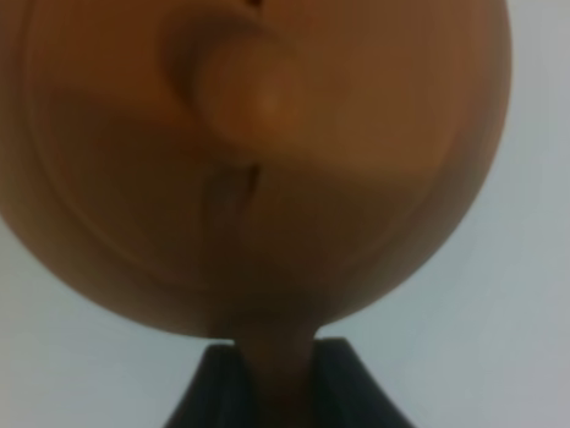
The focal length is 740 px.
Question: Is the spot at pixel 343,410 more than 0.06 m from where the picture was taken? Answer yes or no.
Answer: Yes.

Question: how far away is the spot at pixel 449,313 from the camera in this shot
In metres, please.
Answer: ~0.324 m.

Question: Which is farther out, the spot at pixel 536,10 or the spot at pixel 324,412?
Answer: The spot at pixel 536,10.

